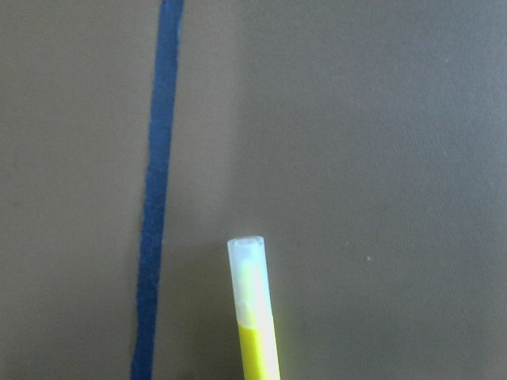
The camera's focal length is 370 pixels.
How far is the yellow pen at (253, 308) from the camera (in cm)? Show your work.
True size ~ 1.5 cm
Edges: (236, 311), (270, 307)
Apparent size = sqrt((270 - 236)**2 + (311 - 307)**2) = 34 px
Distance = focal length * true size / apparent size = 370 * 1.5 / 34 = 16.3 cm
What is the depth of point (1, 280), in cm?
17.0
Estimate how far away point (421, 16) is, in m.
0.152
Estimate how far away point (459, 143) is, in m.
0.157
